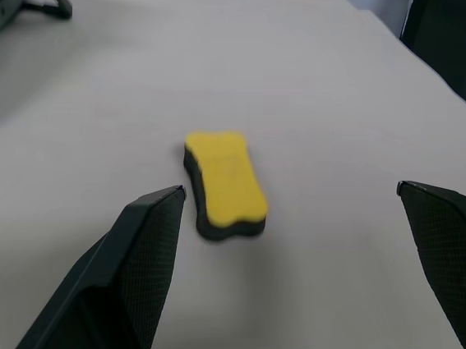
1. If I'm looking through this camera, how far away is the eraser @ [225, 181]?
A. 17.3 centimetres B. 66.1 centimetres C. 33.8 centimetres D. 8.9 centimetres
A
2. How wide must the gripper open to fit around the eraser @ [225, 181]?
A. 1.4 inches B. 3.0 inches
A
